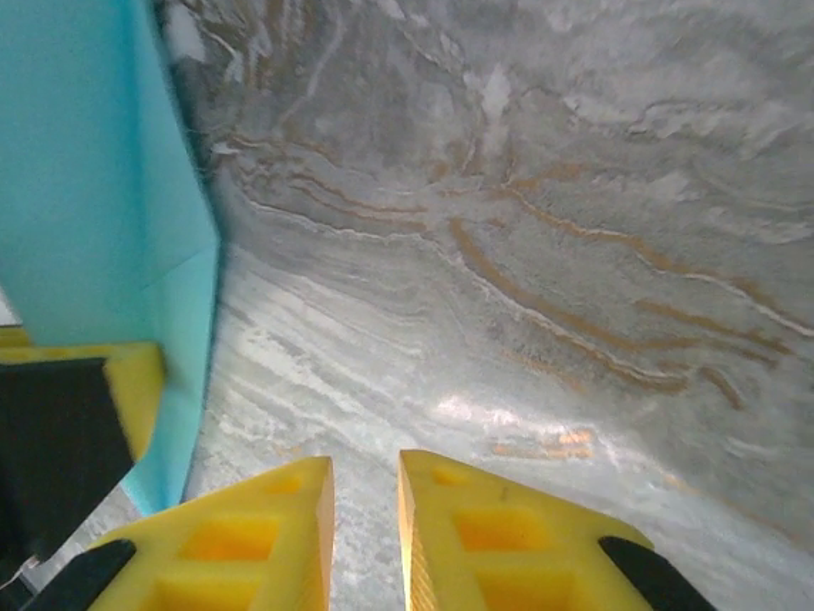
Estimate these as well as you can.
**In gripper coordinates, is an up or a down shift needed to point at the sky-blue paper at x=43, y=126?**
It's up in the gripper's frame.

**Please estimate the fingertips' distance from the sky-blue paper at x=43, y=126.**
The gap is 138 millimetres.

